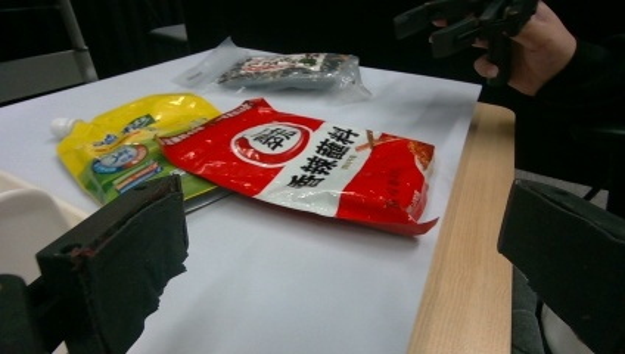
Relative to the camera, the spot at column 304, row 221 sits at a depth of 0.231 m.
Relative to the camera, the spot at column 366, row 239 sits at a depth of 0.219 m.
Relative to the camera, the spot at column 95, row 205 sits at a depth of 0.237 m.
Relative to the camera, the spot at column 326, row 92 sits at a depth of 0.451 m.
Relative to the camera, the spot at column 11, row 167 sits at a depth of 0.276 m.
Relative to the camera, the spot at column 507, row 288 sits at a depth of 0.208 m.
From the lens, the spot at column 270, row 74 is about 0.430 m away.
